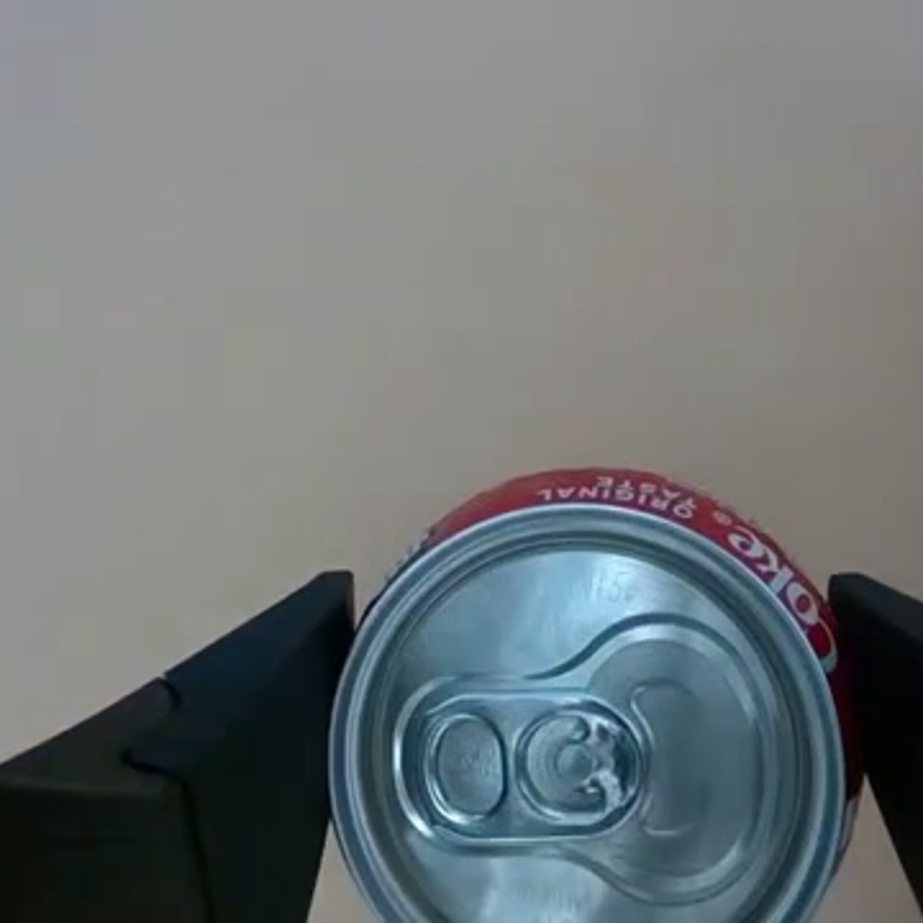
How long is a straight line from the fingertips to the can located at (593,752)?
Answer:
It's 0.9 in.
